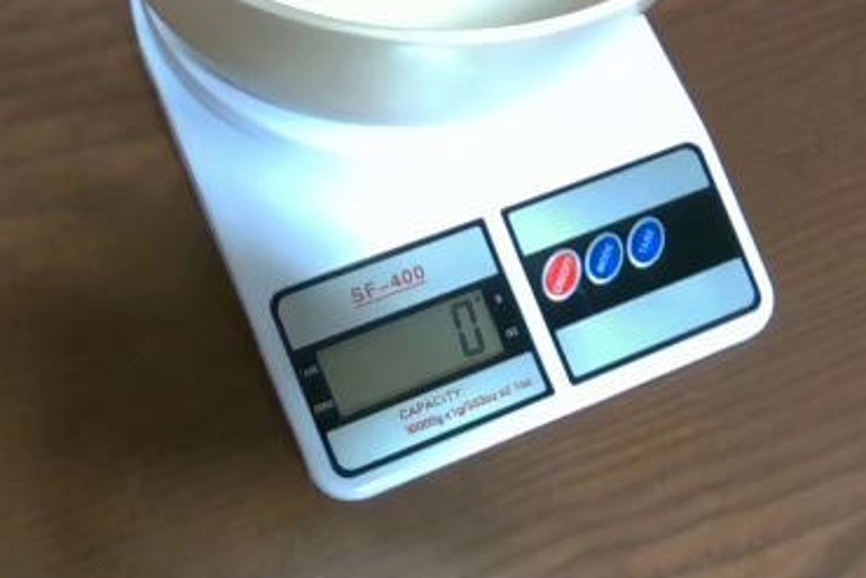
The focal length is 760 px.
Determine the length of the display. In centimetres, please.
5.1cm

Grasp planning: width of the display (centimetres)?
2.1cm

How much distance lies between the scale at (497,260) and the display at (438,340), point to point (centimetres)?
3.0cm

